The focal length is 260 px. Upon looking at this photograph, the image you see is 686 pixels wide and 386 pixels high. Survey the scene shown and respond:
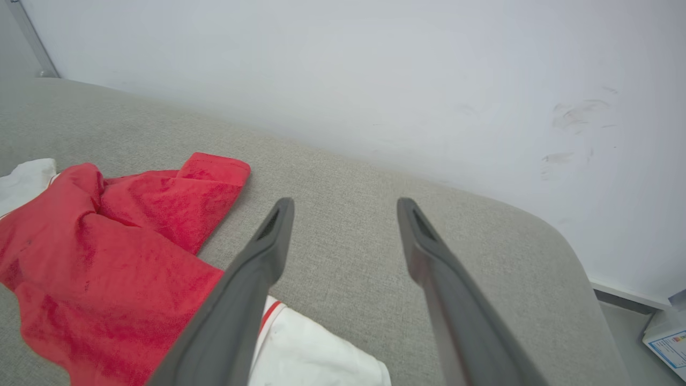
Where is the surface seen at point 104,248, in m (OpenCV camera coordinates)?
(-0.193, 0.047, 0.205)

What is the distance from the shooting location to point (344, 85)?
554mm

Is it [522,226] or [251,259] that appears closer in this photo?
[251,259]

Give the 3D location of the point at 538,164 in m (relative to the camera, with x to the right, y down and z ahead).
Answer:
(0.414, -0.055, 0.539)

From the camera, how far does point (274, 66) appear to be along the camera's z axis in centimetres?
57.1

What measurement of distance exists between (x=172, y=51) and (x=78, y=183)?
0.51m

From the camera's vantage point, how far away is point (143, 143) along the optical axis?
1.243 ft

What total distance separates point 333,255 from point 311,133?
0.43m

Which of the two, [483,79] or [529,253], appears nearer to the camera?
[529,253]

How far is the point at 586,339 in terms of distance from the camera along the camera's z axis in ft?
0.89

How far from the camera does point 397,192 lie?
0.39m

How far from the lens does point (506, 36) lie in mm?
422

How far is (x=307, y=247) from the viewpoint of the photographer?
0.948 ft

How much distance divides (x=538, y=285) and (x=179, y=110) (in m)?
0.64

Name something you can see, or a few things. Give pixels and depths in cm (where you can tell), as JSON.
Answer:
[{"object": "garment", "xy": [107, 242], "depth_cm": 21.0}, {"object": "small box", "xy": [666, 338]}]

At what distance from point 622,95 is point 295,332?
624 millimetres

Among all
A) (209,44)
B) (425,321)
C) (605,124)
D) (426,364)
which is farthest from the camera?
(209,44)

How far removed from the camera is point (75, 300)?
0.602 feet
